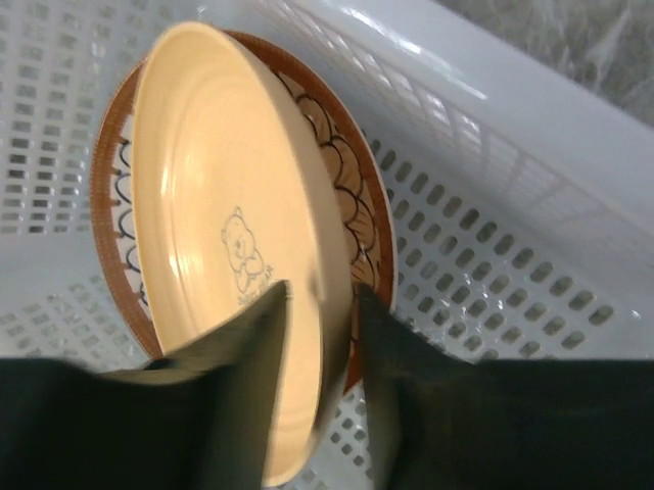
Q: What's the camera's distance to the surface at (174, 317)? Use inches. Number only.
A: 9.9
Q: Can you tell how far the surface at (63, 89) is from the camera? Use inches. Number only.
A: 8.5
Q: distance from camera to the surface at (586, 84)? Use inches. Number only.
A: 6.1
